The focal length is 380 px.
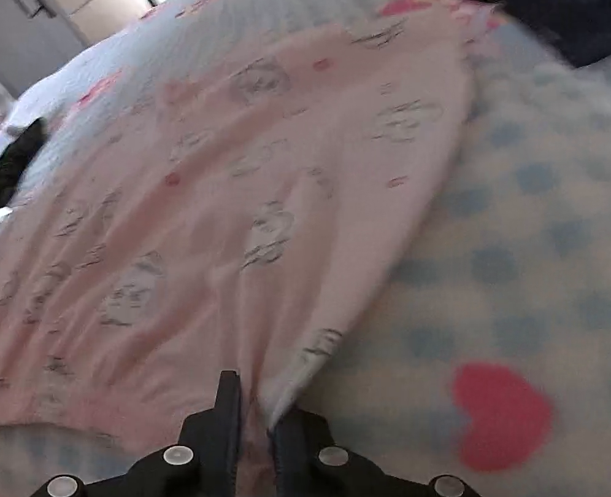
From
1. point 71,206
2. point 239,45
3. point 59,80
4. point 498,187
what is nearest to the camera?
point 498,187

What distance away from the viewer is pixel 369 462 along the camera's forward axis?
74 millimetres

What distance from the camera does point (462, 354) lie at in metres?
0.107

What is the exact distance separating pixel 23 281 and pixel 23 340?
74mm

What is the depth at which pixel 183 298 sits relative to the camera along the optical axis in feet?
0.529

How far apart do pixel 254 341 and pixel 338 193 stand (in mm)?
73

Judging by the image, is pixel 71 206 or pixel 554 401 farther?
pixel 71 206

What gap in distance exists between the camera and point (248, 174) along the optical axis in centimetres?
20.1

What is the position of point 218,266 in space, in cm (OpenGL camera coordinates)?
(-3.9, -0.8, -16.5)

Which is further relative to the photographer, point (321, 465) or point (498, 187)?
point (498, 187)

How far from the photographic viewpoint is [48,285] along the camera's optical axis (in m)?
0.217

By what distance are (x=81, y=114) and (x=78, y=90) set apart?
0.856ft

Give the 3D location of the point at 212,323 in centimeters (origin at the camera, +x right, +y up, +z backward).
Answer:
(-3.7, -3.0, -14.7)

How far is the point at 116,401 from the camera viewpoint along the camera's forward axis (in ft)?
0.461

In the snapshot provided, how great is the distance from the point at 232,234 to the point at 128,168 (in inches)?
6.25

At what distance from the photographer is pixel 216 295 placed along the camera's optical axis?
0.155 m

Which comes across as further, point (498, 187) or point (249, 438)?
point (498, 187)

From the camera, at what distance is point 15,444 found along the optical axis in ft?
0.479

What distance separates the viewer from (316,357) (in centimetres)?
11.7

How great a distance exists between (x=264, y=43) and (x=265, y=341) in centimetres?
35.6

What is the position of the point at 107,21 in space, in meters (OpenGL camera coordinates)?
(-1.054, 1.339, -1.660)

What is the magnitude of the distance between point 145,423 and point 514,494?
0.136 meters

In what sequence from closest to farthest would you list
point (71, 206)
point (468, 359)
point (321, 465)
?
1. point (321, 465)
2. point (468, 359)
3. point (71, 206)
